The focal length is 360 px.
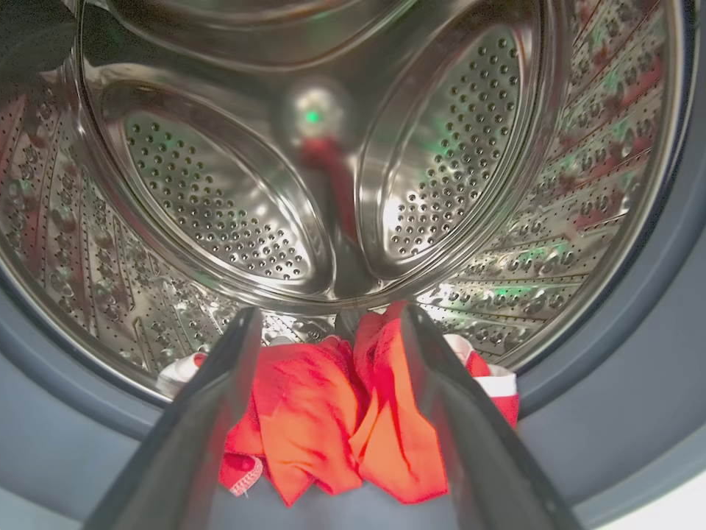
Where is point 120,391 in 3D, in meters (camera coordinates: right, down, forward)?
(-0.134, 0.073, 0.198)

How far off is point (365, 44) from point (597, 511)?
0.340 meters

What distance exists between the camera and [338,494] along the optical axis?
0.616ft

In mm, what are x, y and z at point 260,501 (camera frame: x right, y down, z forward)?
(-48, 125, 187)

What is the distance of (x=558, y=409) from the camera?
0.172m

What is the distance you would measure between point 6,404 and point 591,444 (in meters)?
0.248

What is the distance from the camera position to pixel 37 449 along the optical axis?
0.474 feet

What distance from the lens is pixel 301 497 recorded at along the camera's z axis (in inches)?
7.45

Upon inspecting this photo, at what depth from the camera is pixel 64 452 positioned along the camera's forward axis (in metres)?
0.154

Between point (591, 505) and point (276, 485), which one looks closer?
point (591, 505)

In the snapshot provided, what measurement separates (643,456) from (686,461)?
0.014 metres

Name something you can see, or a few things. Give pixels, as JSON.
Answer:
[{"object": "clothes", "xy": [331, 420]}]

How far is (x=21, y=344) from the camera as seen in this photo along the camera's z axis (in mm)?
160

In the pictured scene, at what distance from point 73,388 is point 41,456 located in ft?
0.127

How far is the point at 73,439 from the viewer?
16.1 centimetres

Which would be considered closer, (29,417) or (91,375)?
(29,417)

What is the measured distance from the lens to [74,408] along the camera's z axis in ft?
0.561
